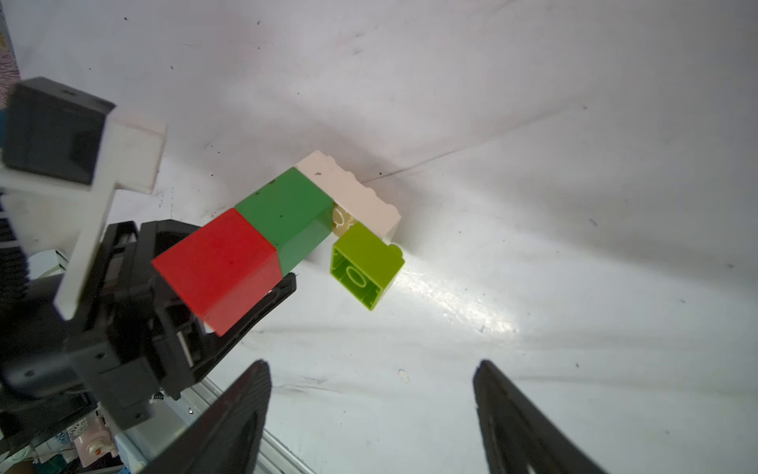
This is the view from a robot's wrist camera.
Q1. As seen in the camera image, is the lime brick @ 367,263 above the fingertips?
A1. Yes.

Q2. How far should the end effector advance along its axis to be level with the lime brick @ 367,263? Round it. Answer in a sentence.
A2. Only counting the approach direction, the lime brick @ 367,263 is forward of the fingertip plane by 4 cm.

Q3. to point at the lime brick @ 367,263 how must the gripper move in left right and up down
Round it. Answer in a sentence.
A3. Relative to where the gripper currently aims, the lime brick @ 367,263 lies 0 cm to the left and 2 cm up.

